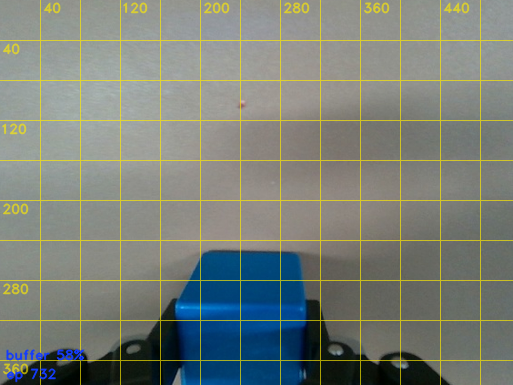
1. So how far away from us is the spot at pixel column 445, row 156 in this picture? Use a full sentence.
In this image, the depth of the spot at pixel column 445, row 156 is roughly 16.4 cm.
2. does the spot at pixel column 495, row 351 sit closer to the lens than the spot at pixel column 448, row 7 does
no
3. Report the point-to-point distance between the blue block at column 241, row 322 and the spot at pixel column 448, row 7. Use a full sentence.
In the real scene, the blue block at column 241, row 322 and the spot at pixel column 448, row 7 are separated by 16.0 cm, point to point.
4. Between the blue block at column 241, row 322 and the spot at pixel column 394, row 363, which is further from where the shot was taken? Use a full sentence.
When the spot at pixel column 394, row 363 and the blue block at column 241, row 322 are compared by camera distance, the farther is the blue block at column 241, row 322.
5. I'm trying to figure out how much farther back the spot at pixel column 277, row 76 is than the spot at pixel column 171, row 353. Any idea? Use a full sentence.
Depth-wise, the spot at pixel column 277, row 76 exceeds the spot at pixel column 171, row 353 by 3.1 cm.
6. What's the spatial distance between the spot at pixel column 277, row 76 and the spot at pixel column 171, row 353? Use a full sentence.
The straight-line distance between the spot at pixel column 277, row 76 and the spot at pixel column 171, row 353 is 12.4 cm.
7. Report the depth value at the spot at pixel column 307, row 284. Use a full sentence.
From where the picture was taken, the spot at pixel column 307, row 284 is about 18.5 cm away.
